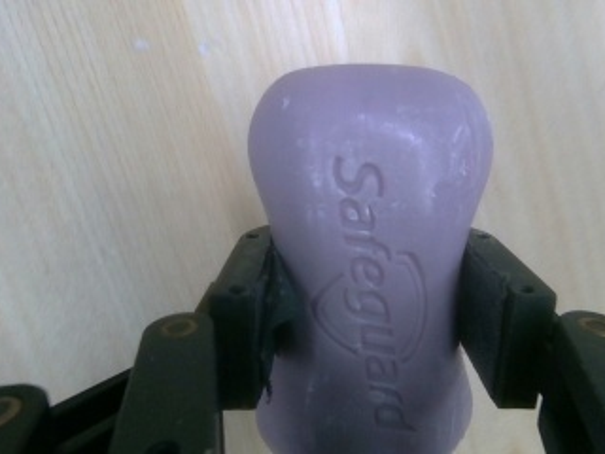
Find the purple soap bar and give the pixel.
[371, 248]
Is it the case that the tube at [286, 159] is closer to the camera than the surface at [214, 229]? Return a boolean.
can't see any tube
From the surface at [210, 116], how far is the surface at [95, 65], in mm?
36 mm
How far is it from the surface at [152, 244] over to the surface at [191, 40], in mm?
66 mm
